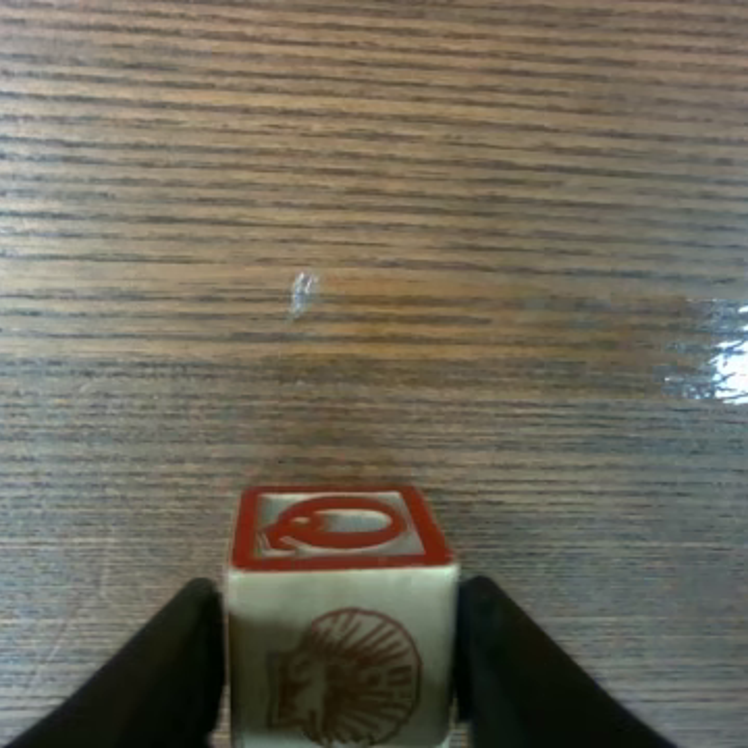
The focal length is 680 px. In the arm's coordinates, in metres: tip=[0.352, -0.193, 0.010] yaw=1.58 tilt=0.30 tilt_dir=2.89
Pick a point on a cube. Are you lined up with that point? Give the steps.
Cube: at (341, 562)
Spot straight below the gripper: (341, 613)
Offset right in the image: about -0.001 m
Offset up in the image: about 0.012 m
Image right, in the arm's axes = (cos(yaw), sin(yaw)) = (cos(1.58), sin(1.58)) = (-0.009, 1.000)
Image up, in the arm's axes = (-sin(yaw), cos(yaw)) = (-1.000, -0.009)
Move = offset right * image right + offset up * image up = -0.001 * (-0.009, 1.000) + 0.012 * (-1.000, -0.009) = (-0.012, -0.001) m
New position = tip + move = (0.352, -0.193) + (-0.012, -0.001) = (0.340, -0.194) m
Length of the move = sqrt((-0.012)^2 + (-0.001)^2) = 0.012 m
Lined up (within 0.02 m)? 0.012 < 0.02, so yes
